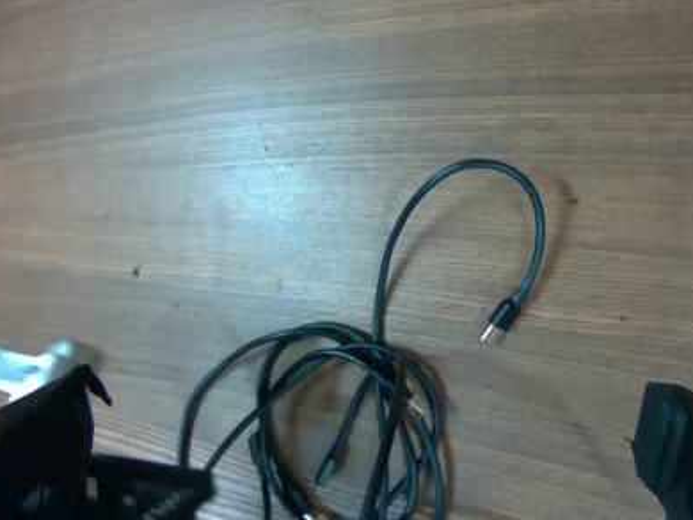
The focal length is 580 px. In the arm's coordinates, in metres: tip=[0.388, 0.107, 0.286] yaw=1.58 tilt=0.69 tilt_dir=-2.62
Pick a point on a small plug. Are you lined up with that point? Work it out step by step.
Small plug: pixel (507, 313)
Where the gripper would land if lowered vertically: (549, 322)
Offset right in the image ~ -0.025 m
Offset up in the image ~ 0.005 m
Image right, in the arm's axes = (cos(yaw), sin(yaw)) = (cos(1.58), sin(1.58)) = (-0.009, 1.000)
Image up, in the arm's axes = (-sin(yaw), cos(yaw)) = (-1.000, -0.009)
Move = offset right * image right + offset up * image up = -0.025 * (-0.009, 1.000) + 0.005 * (-1.000, -0.009) = (-0.005, -0.025) m
Goal = tip + move = (0.388, 0.107) + (-0.005, -0.025) = (0.383, 0.082) m
Length of the move = sqrt((-0.005)**2 + (-0.025)**2) = 0.025 m
Lined up (within 0.02 m)? 0.025 >= 0.02, so no
